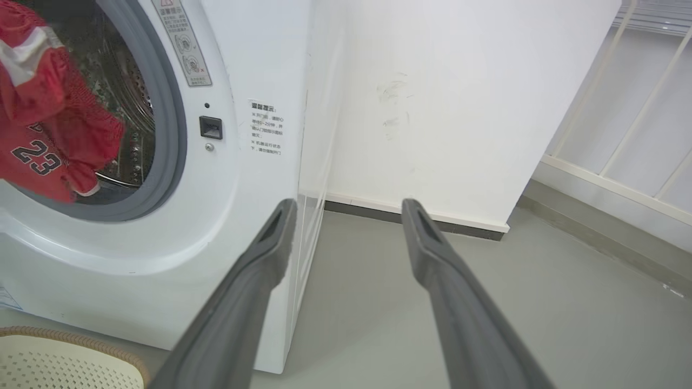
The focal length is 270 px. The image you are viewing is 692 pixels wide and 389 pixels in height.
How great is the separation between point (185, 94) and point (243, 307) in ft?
0.876

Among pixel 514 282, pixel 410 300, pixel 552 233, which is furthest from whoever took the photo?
pixel 552 233

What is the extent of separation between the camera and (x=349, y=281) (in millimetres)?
745

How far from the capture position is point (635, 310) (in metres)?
0.777

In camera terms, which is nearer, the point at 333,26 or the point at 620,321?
the point at 333,26

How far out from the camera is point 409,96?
0.794m

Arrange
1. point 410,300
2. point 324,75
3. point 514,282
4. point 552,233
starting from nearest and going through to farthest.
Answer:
point 324,75 → point 410,300 → point 514,282 → point 552,233

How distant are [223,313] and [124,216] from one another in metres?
0.388

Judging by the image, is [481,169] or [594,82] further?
[594,82]

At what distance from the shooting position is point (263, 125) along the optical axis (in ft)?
0.820

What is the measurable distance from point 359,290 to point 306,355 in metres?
0.220

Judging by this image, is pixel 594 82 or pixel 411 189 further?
pixel 594 82

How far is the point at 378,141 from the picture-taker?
0.871 meters

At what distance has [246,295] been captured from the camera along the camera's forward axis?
0.233 feet

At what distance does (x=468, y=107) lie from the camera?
0.789 meters

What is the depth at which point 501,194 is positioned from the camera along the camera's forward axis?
36.00 inches

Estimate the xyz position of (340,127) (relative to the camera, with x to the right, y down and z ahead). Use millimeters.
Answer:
(-14, -209, 861)

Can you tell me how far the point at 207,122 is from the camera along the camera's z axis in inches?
10.78

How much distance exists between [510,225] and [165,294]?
48.05 inches

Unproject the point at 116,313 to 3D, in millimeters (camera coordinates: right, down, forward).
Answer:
(-389, 207, 436)

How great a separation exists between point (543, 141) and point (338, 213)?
2.349ft

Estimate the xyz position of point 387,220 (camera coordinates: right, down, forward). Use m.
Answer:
(0.163, 0.109, 1.019)

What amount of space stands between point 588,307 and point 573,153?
81.0 cm
